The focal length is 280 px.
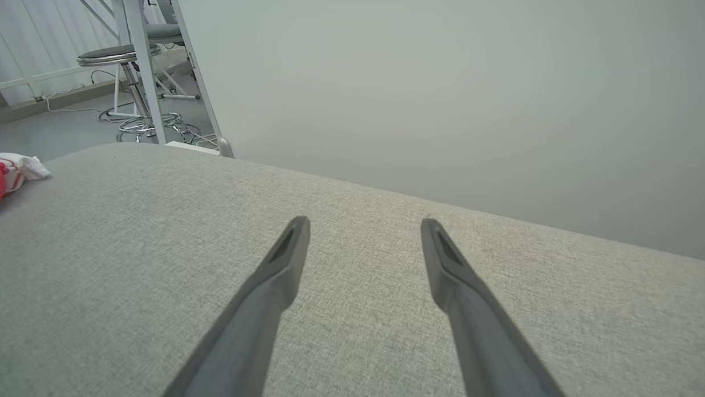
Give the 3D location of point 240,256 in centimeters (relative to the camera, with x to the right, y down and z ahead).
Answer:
(-8.7, 4.5, 21.8)

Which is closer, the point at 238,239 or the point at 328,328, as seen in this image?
the point at 328,328

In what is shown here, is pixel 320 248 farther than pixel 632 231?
No

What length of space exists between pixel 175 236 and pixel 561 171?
0.48 m

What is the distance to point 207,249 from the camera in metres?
0.23

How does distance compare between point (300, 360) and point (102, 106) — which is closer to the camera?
point (300, 360)

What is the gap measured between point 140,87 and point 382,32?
1416 millimetres

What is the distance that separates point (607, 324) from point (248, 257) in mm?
243

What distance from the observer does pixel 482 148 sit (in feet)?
1.42

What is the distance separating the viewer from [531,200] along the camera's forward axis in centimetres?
43.3

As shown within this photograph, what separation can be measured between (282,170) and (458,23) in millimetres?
301

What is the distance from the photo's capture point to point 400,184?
54.4cm

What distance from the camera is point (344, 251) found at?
0.722ft

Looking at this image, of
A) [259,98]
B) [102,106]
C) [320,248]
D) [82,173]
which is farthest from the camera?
[102,106]

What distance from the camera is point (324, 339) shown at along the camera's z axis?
0.16 metres

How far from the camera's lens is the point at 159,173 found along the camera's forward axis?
353 millimetres

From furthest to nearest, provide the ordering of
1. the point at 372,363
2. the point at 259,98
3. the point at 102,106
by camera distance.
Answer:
the point at 102,106 > the point at 259,98 > the point at 372,363

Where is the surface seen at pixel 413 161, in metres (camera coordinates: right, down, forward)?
(0.111, -0.066, 0.507)

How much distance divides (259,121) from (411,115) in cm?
38.0

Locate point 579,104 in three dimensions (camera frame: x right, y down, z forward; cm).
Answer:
(28.6, -11.8, 34.1)

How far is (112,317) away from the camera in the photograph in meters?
0.18

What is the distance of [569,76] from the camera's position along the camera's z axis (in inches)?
13.09

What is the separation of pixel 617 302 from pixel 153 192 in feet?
1.39
